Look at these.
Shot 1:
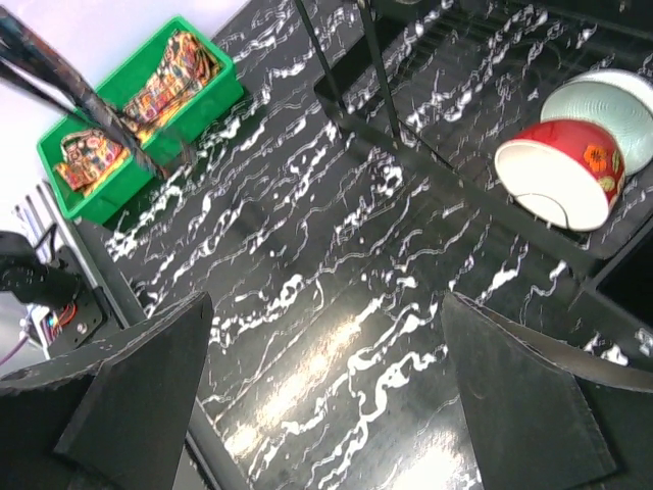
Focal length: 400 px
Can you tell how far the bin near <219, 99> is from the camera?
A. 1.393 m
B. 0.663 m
B.

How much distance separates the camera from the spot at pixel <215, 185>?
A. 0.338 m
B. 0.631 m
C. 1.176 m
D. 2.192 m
B.

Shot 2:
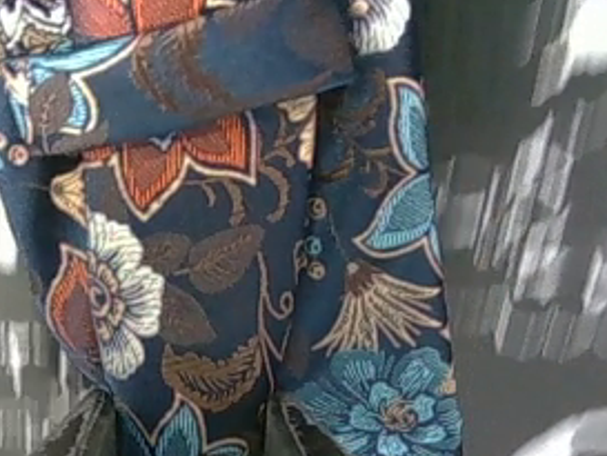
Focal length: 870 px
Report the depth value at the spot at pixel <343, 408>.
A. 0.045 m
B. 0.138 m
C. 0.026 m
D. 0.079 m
B.

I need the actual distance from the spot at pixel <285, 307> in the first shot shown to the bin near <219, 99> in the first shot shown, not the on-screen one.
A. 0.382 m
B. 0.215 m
A.

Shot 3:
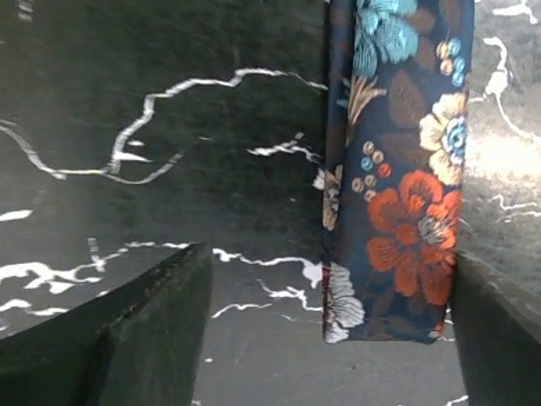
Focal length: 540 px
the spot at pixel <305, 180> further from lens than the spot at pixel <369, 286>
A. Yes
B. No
A.

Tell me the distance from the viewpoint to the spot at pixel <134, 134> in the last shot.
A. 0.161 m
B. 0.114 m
A.

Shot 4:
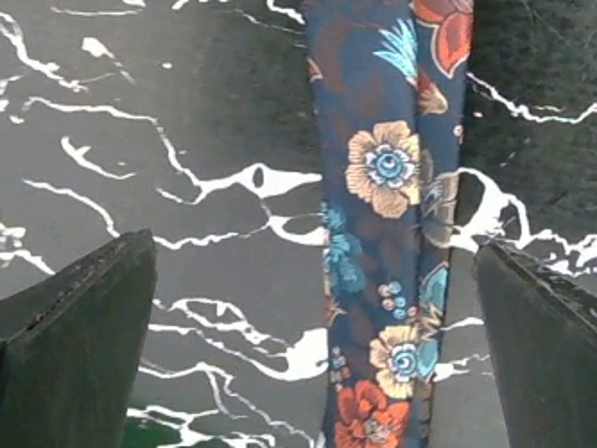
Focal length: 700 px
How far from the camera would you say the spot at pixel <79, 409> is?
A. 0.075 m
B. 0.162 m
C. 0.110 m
C.

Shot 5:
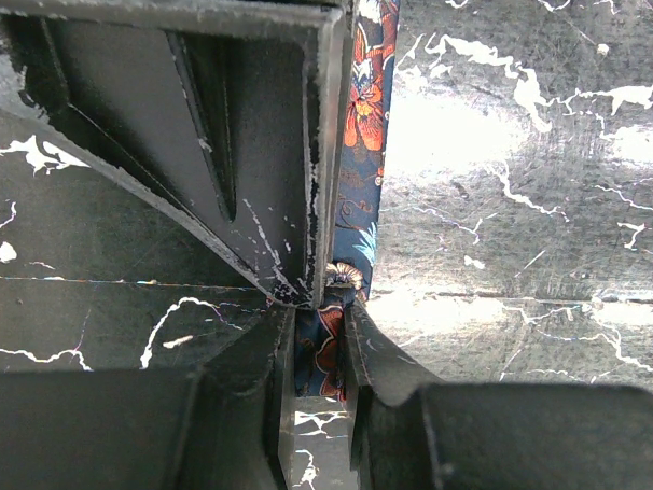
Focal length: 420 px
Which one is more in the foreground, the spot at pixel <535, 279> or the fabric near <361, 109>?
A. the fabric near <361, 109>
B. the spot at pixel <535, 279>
A.

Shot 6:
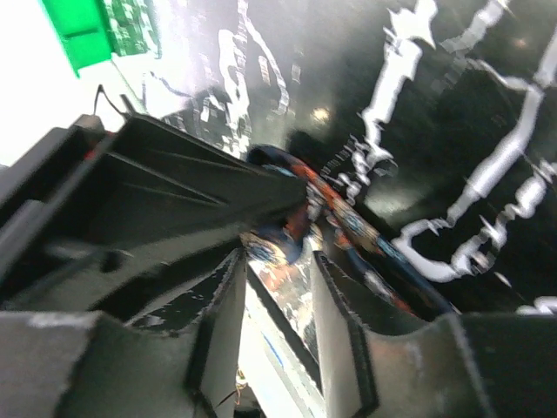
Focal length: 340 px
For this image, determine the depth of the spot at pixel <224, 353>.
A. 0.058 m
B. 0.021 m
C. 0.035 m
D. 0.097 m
D.

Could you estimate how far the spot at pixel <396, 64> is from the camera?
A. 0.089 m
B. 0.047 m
A.

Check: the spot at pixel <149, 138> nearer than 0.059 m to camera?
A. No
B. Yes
A.

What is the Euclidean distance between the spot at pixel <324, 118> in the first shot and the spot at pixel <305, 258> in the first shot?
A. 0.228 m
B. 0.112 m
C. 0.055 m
A.

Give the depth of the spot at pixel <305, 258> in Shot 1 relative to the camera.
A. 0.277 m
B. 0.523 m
B.

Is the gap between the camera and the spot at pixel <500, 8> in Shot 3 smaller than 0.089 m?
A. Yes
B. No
B.

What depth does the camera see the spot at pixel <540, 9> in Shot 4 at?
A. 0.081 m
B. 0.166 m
B.

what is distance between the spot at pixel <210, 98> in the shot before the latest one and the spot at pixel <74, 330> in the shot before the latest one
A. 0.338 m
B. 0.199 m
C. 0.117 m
C.

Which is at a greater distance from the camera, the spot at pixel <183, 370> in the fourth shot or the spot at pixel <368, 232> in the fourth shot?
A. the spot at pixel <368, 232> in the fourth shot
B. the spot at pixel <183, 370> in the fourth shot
B.

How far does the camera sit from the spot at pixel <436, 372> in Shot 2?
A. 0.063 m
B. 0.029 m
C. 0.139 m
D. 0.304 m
C.

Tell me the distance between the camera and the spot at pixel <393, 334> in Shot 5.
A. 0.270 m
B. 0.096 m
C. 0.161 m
C.

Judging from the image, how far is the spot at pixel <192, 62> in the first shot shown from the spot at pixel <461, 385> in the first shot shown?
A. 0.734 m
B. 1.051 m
A.

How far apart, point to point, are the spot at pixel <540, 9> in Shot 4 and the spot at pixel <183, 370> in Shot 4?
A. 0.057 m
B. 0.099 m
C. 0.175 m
C.

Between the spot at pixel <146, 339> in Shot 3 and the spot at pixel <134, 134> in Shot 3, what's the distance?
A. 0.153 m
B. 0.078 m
B.

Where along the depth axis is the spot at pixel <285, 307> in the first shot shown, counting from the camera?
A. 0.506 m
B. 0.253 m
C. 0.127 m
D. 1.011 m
A.

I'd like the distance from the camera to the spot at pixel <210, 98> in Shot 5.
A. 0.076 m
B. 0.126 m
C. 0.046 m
A.

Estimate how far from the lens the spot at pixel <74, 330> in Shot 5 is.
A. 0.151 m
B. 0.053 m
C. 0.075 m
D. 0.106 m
A.

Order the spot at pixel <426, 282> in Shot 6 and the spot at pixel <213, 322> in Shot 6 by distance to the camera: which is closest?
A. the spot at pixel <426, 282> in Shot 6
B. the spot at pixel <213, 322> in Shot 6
B.

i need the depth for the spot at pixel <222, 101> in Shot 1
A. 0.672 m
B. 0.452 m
A.

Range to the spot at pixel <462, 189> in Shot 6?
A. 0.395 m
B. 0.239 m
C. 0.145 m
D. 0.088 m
D.

